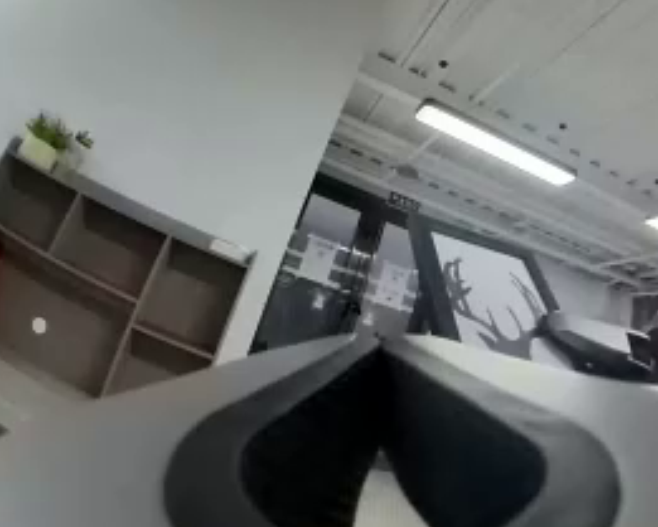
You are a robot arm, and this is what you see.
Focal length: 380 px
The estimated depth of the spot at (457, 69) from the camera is 206.9 centimeters.
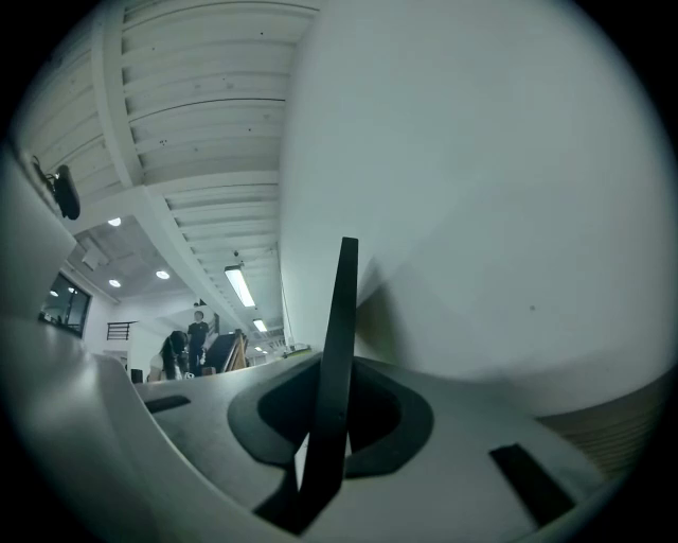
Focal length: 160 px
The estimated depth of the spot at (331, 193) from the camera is 21.5 centimeters.
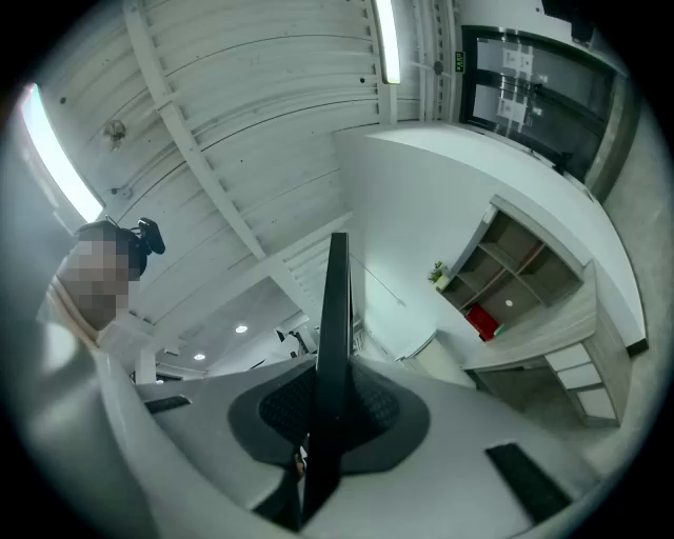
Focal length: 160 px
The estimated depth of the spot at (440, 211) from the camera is 95.1 centimeters.
